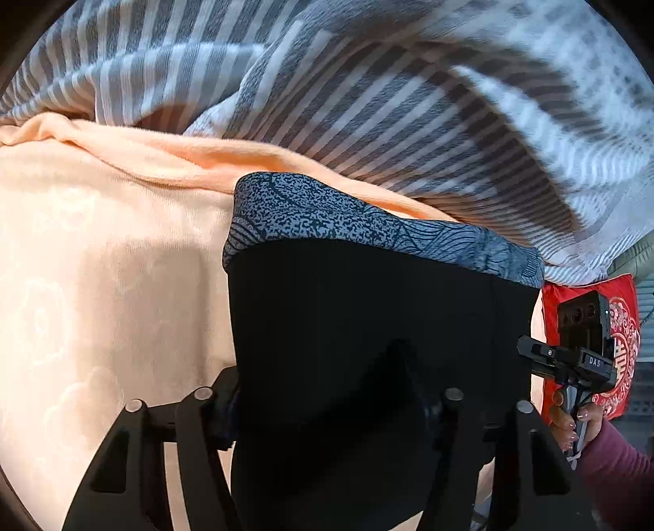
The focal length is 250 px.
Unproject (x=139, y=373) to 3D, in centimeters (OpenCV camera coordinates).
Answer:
(-9.0, 4.7, 9.3)

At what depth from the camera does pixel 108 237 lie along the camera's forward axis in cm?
9.0

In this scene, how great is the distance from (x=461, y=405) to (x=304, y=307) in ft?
0.214

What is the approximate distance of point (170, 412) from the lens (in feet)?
0.225

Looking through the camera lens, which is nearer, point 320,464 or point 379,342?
point 320,464

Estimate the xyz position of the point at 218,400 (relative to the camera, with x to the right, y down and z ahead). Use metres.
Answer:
(-0.037, 0.044, 0.076)

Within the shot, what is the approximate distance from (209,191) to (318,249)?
0.073 meters

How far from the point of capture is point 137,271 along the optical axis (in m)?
0.099

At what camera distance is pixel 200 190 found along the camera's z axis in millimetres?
119

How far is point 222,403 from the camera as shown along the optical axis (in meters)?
0.075

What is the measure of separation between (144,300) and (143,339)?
19mm

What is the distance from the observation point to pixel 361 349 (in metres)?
0.096

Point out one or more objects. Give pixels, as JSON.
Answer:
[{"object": "blue-grey patterned band", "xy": [327, 212]}, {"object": "red patterned cushion", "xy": [621, 326]}, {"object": "peach blanket", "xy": [101, 265]}, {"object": "pink sleeve", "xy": [613, 469]}]

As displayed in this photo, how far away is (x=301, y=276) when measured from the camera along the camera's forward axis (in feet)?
0.305

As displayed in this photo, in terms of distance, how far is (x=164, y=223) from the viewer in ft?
0.352

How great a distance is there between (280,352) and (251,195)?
0.063 meters

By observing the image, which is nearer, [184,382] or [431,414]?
[431,414]
